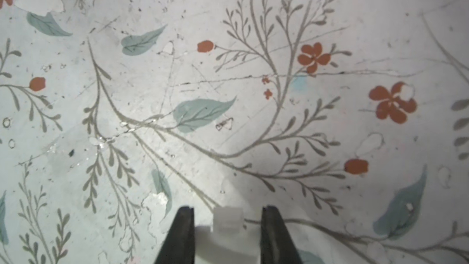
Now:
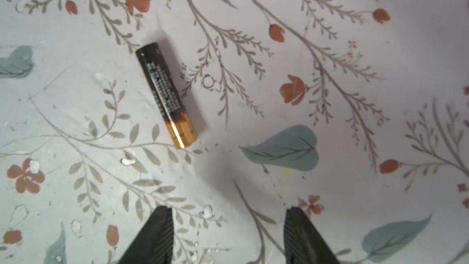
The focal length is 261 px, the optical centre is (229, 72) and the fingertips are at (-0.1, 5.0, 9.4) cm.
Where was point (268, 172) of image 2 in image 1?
out of view
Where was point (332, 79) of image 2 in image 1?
out of view
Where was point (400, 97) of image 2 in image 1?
out of view
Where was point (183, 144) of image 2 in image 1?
out of view
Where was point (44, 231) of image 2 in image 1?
[399, 170]
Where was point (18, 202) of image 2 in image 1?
[373, 129]
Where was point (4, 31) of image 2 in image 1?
out of view
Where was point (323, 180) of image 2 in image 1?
out of view
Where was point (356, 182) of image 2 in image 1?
out of view
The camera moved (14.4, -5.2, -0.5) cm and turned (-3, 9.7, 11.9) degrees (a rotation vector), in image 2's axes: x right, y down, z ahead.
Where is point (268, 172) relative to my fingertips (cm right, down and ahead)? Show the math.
Same point in image 1: out of view, so can't triangulate
Depth by eye ~ 11.7 cm
Right of the camera ~ 1.8 cm
Down from the camera ~ 4.2 cm
Offset = (right, down, depth) - fingertips = (1.8, 4.2, 11.7) - (-0.1, 5.0, 9.4) = (1.9, -0.8, 2.3) cm
Is that point where the fingertips would close? no
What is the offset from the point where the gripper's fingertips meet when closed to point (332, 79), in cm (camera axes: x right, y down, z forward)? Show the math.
Same point in image 1: out of view, so can't triangulate
Depth by eye ~ 11.3 cm
Right of the camera = (x - centre x) * depth / focal length = (332 - 229) * 11.3 / 261 = 4.5 cm
Down from the camera = (y - centre y) * depth / focal length = (79 - 72) * 11.3 / 261 = 0.3 cm
Offset = (right, down, depth) - fingertips = (4.5, 0.3, 11.3) - (-0.1, 5.0, 9.4) = (4.6, -4.7, 1.9) cm
Is that point where the fingertips would close? no
